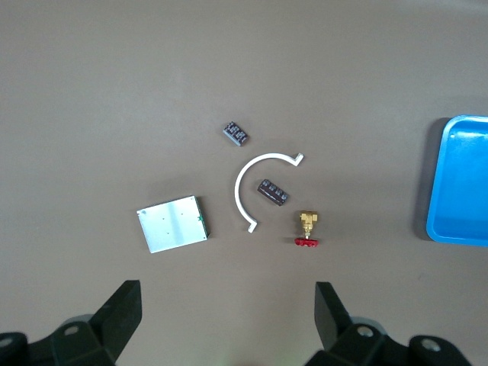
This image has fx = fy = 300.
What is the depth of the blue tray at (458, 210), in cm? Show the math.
True span ≈ 26.0 cm
Edge pixels: (457, 116), (457, 243)
Apparent span = 243 - 116 = 127 px
Depth = focal length × true span / apparent span = 300 × 26.0 / 127 = 61.4 cm
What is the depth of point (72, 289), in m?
0.690
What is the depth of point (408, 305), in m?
0.667
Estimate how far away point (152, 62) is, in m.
0.615
